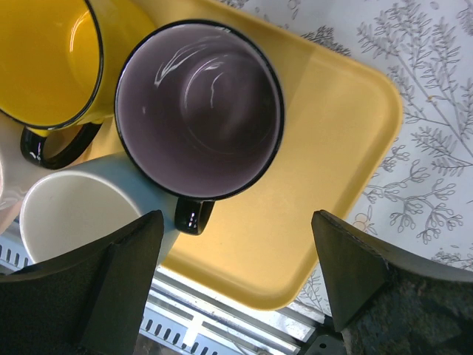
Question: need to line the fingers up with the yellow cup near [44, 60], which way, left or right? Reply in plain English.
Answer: Relative to the gripper, the yellow cup near [44, 60] is on the left.

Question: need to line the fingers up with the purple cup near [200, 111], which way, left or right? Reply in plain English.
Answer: Relative to the gripper, the purple cup near [200, 111] is on the left.

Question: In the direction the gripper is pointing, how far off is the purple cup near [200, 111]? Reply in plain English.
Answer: The gripper's remaining advance to be level with the purple cup near [200, 111] is 3.5 inches.

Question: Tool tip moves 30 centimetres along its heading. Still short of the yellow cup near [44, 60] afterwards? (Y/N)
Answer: N

